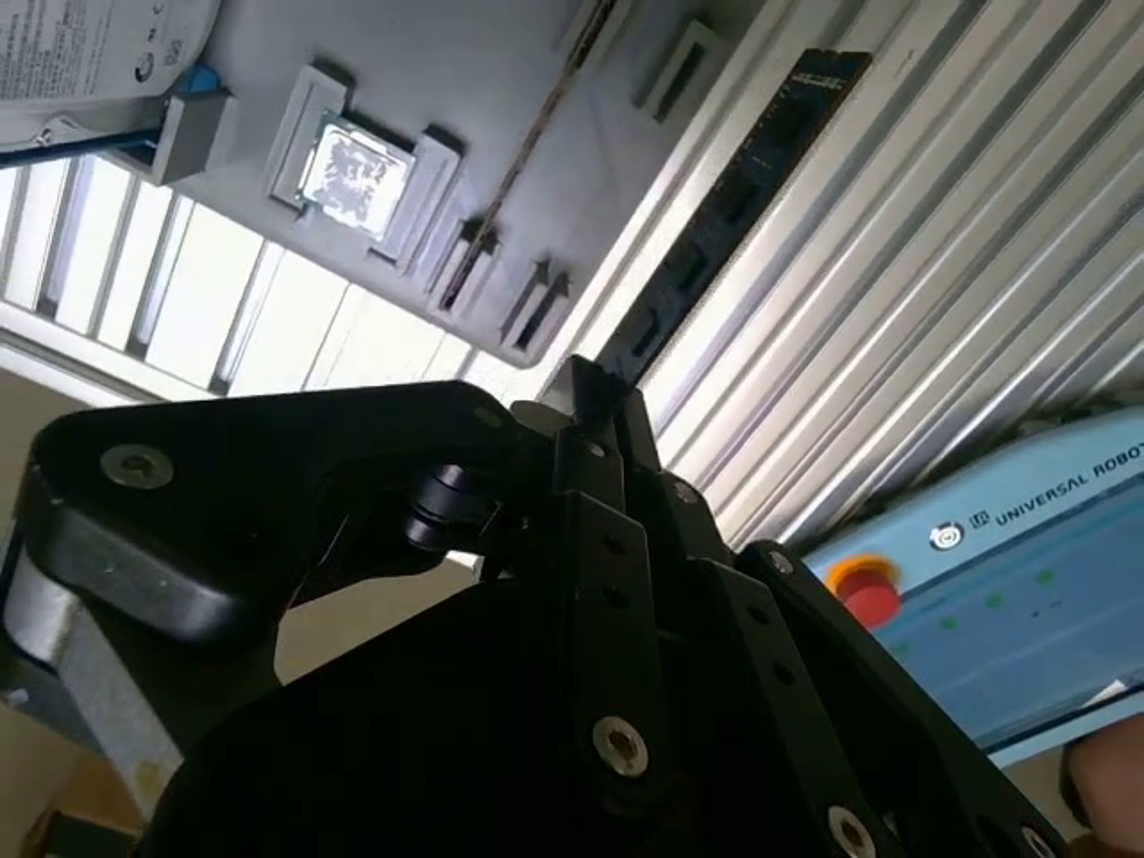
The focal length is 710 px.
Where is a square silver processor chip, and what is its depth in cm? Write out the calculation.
Location: (354, 174)
Edges: (310, 155), (398, 199)
Span in the image = sqrt((398 - 310)^2 + (199 - 155)^2) = 98 px
True span ≈ 3.6 cm
Distance = focal length * true span / span in the image = 710 * 3.6 / 98 = 26.1 cm
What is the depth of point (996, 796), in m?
0.080
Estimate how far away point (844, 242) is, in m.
0.311
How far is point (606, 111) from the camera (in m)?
0.274
